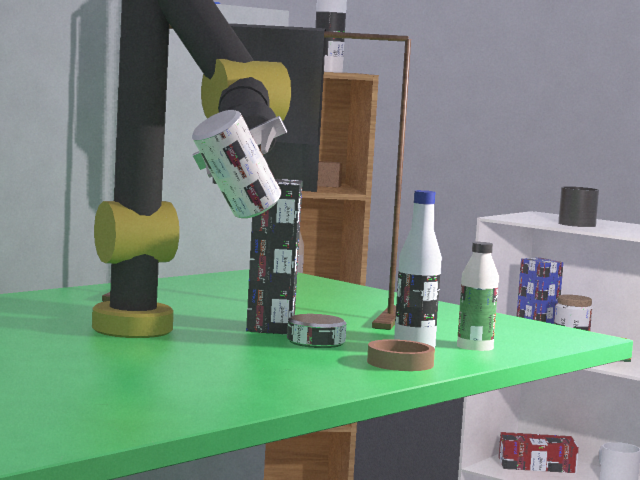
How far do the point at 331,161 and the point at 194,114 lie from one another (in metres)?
1.142

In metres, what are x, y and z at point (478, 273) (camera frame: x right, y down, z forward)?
(0.230, 0.049, 1.979)

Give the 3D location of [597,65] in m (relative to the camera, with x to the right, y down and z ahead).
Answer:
(1.137, -0.715, 5.583)

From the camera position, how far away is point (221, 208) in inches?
100.72

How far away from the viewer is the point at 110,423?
1489mm

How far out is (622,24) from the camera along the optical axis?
5.506 m

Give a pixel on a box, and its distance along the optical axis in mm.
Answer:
(275, 262), 2012 mm

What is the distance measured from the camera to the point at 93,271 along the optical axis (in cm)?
235.4

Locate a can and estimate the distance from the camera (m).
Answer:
(316, 330), 1.937 m

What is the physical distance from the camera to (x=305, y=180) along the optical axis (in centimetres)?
219.7

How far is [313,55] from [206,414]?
0.788m

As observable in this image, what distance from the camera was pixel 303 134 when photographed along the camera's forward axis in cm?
216.9

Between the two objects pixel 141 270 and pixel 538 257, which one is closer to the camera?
pixel 141 270

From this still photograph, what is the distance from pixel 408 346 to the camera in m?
1.908

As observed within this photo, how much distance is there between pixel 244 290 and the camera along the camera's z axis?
7.838ft

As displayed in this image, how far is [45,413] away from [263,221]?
0.583 metres

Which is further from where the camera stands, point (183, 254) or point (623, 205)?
point (623, 205)

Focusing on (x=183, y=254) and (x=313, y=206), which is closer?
(x=183, y=254)

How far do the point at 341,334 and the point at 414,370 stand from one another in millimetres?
163
